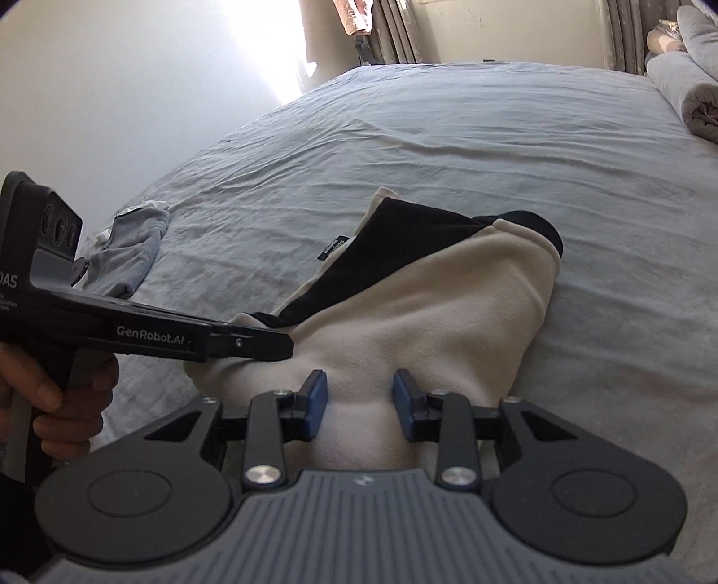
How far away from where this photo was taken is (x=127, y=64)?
1.132m

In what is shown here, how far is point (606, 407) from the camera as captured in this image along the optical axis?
0.161 m

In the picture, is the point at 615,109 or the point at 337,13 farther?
the point at 337,13

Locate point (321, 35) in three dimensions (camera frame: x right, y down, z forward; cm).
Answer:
(-29.1, -190.5, 185.0)

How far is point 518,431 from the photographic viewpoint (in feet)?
0.221

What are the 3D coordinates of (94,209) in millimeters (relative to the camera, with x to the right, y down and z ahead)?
(-1357, -450, 1240)

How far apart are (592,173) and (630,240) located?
158mm

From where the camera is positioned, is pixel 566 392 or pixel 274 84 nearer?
pixel 566 392

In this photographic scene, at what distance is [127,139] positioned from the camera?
1284mm

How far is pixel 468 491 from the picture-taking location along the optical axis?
0.177ft

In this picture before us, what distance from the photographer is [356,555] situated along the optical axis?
0.039 m

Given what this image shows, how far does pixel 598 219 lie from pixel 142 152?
6.300 feet

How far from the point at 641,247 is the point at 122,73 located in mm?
2150

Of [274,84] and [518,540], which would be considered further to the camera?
[274,84]

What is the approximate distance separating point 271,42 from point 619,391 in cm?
260.5

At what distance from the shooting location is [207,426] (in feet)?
0.234

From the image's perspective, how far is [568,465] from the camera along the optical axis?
0.052m
